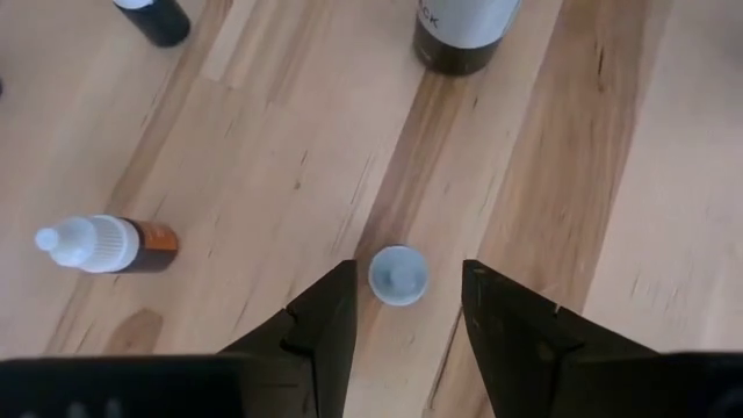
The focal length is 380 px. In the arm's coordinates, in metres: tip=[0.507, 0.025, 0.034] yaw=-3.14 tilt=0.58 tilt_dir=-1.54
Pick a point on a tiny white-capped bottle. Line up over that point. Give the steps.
Tiny white-capped bottle: pixel (398, 275)
Going straight down, the gripper lands at: (414, 273)
Offset right in the picture ≈ -0.004 m
Offset up in the picture ≈ -0.001 m
Picture right, in the arm's axes = (cos(yaw), sin(yaw)) = (cos(-3.14), sin(-3.14)) = (-1.000, -0.002)
Picture up, in the arm's axes = (-sin(yaw), cos(yaw)) = (0.002, -1.000)
Move = offset right × picture right + offset up × picture up = -0.004 × (-1.000, -0.002) + (-0.001) × (0.002, -1.000) = (0.004, 0.001) m
New position = tip + move = (0.507, 0.025) + (0.004, 0.001) = (0.511, 0.026) m
Length of the move = √(0.004² + 0.001²) = 0.004 m
Already lined up (within 0.02 m)? 0.004 < 0.02, so yes
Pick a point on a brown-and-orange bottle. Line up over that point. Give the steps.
Brown-and-orange bottle: pixel (107, 246)
Going straight down, the gripper lands at: (414, 273)
Offset right in the picture ≈ -0.091 m
Offset up in the picture ≈ 0.007 m
Picture right, in the arm's axes = (cos(yaw), sin(yaw)) = (cos(-3.14), sin(-3.14)) = (-1.000, -0.002)
Picture up, in the arm's axes = (-sin(yaw), cos(yaw)) = (0.002, -1.000)
Move = offset right × picture right + offset up × picture up = -0.091 × (-1.000, -0.002) + 0.007 × (0.002, -1.000) = (0.091, -0.007) m
New position = tip + move = (0.507, 0.025) + (0.091, -0.007) = (0.598, 0.018) m
Length of the move = √(0.091² + (-0.007)²) = 0.091 m
Already lined up (within 0.02 m)? 0.091 ≥ 0.02, so no
